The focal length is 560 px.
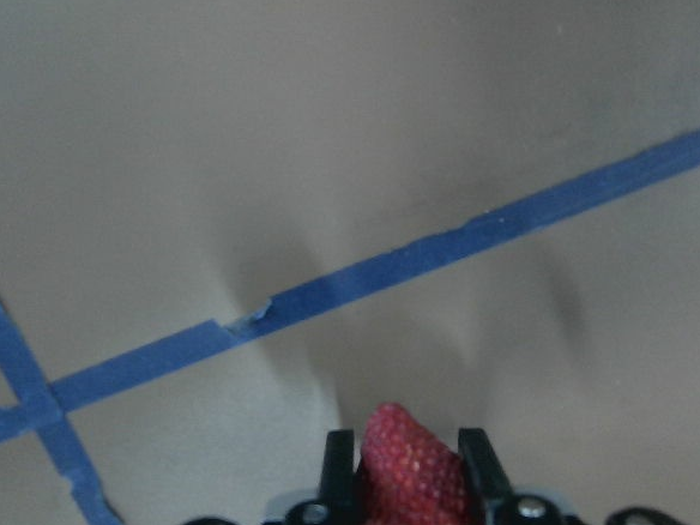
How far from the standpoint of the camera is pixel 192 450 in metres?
0.160

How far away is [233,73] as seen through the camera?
0.460 ft

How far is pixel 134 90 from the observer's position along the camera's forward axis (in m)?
0.140

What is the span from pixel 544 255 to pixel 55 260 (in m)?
0.132

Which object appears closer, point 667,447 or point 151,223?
point 151,223

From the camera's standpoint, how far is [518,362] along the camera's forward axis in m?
0.161

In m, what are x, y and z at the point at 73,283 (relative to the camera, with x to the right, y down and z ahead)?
(-0.073, 0.006, 0.148)

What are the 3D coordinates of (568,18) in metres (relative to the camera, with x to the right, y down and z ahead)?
(0.056, -0.063, 0.142)

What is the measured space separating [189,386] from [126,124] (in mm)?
72

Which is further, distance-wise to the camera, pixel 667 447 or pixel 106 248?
pixel 667 447

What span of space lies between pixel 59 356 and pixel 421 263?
0.333 ft

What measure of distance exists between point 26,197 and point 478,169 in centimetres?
11.7

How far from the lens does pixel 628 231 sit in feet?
0.508

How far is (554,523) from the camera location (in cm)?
10.7

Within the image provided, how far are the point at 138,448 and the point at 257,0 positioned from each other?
12.5cm

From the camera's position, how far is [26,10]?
0.442 feet

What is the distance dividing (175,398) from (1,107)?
87mm

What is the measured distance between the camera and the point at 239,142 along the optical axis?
14.4 centimetres

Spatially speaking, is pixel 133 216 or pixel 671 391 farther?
pixel 671 391

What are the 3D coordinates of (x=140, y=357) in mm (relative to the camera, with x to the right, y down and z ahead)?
(-57, 26, 154)

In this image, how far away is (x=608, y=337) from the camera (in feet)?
0.529
